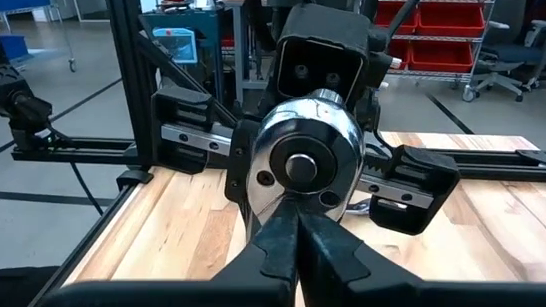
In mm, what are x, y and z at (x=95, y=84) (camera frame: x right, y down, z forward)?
(-2008, -780, 3587)

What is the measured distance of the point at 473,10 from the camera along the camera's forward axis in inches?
123.18

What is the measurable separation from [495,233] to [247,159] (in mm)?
435

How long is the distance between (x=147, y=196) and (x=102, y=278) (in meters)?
0.17

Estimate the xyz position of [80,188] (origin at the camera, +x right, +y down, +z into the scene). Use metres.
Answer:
(-1.173, 0.213, 1.919)

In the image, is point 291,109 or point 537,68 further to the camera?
point 537,68

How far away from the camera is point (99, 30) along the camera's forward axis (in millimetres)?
5500

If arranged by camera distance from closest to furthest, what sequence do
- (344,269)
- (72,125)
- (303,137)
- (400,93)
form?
1. (344,269)
2. (303,137)
3. (72,125)
4. (400,93)

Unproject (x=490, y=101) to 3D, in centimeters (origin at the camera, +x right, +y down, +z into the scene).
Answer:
(216.4, -51.7, 326.7)

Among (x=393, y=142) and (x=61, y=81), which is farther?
(x=61, y=81)

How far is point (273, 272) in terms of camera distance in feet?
0.20

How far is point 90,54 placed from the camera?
4.87 meters

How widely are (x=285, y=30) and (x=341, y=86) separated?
0.145 ft

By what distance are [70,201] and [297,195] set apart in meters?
2.06

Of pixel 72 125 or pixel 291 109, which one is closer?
pixel 291 109

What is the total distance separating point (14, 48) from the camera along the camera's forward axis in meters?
3.49

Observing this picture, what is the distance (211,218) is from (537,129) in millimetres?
3142

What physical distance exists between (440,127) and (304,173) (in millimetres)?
2962

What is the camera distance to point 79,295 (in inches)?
1.32

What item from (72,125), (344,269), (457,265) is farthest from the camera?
(72,125)

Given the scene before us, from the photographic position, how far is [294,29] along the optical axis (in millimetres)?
171

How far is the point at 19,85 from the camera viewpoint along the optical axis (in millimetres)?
554

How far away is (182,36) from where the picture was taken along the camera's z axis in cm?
223.3
